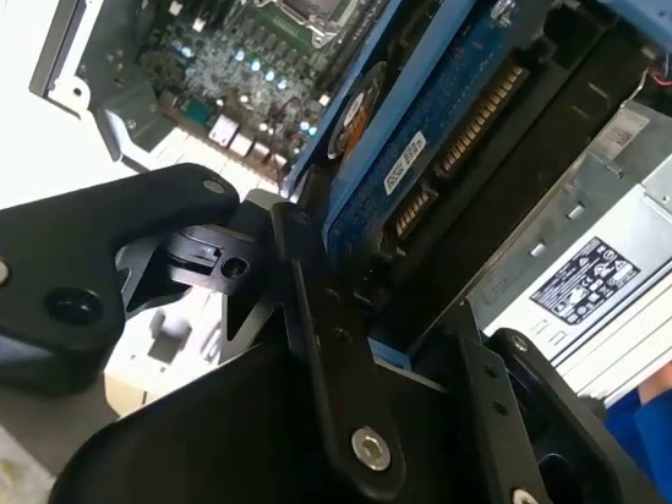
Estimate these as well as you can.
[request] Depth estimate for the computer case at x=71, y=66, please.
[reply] I'd estimate 28.5cm.
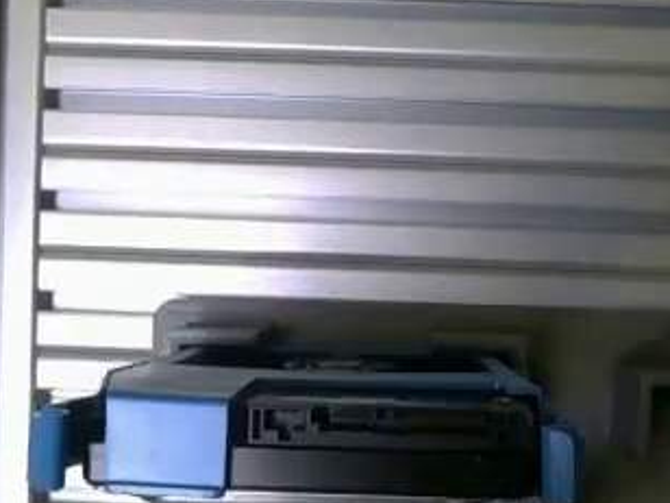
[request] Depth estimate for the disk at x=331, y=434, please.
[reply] I'd estimate 19.3cm.
